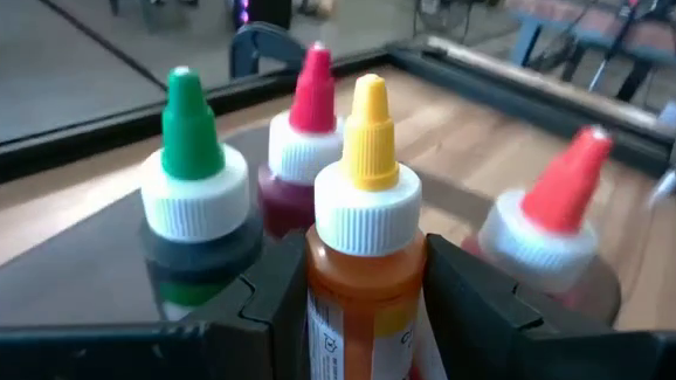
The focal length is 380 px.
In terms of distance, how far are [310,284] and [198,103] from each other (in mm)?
52

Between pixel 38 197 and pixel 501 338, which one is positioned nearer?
pixel 501 338

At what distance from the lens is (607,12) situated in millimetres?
1129

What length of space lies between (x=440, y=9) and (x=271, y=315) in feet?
15.254

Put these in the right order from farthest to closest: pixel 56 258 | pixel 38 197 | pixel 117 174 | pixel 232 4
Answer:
pixel 232 4 → pixel 117 174 → pixel 38 197 → pixel 56 258

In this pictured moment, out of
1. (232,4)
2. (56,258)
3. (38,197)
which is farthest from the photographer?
(232,4)

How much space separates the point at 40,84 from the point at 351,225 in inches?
100.98

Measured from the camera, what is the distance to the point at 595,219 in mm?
275

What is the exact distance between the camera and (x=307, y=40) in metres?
3.079

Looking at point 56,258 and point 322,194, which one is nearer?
point 322,194

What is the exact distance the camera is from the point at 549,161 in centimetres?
33.7

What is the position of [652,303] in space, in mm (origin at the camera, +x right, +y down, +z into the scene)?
(182, 66, 216)

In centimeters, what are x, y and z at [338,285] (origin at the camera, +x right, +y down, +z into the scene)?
(0.0, 2.3, 9.2)

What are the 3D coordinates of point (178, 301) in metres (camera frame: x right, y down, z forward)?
(-0.042, 0.029, 0.100)

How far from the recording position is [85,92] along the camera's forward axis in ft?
6.601

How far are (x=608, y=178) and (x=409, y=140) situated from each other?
6.95 inches

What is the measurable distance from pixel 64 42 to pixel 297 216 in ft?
10.223

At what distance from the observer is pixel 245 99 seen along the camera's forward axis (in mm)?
333

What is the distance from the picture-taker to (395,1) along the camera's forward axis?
473.4 centimetres

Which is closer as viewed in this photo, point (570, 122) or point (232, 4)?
point (570, 122)

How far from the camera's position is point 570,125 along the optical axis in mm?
377

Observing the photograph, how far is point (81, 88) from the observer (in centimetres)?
203.8

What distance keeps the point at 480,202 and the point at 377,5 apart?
4715mm
